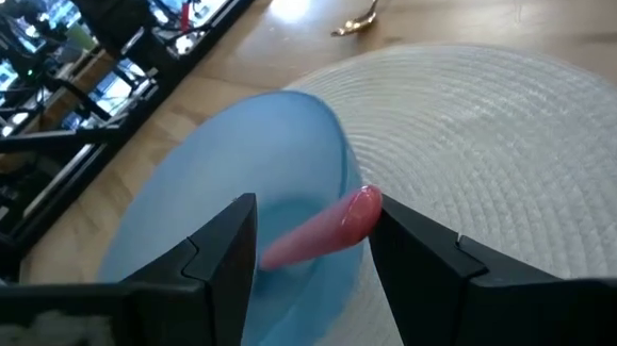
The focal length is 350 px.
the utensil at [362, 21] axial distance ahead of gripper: 26 cm
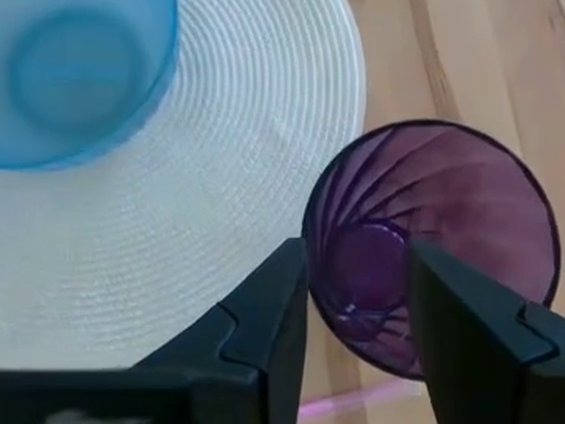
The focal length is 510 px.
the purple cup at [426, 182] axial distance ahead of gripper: 9 cm
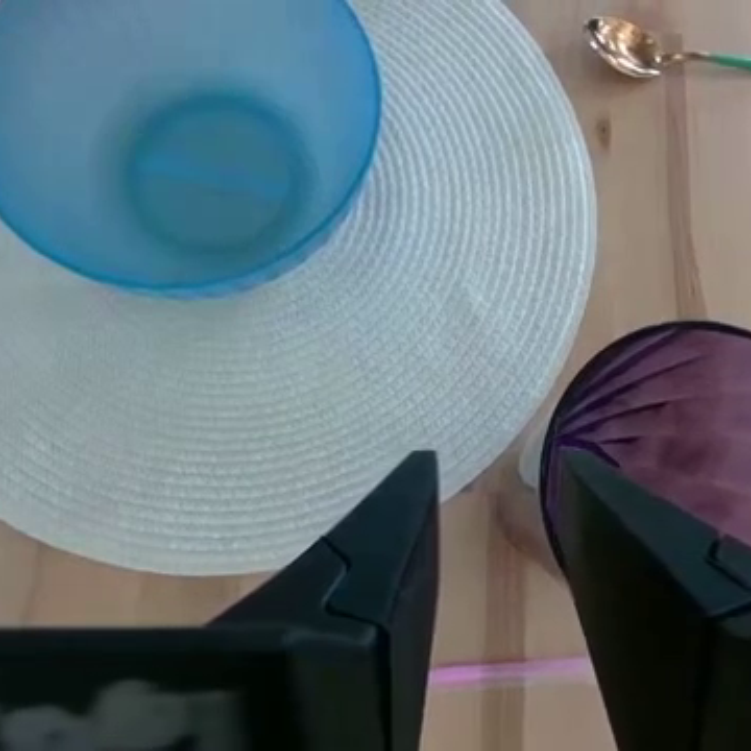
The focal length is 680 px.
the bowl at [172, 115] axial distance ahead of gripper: 28 cm
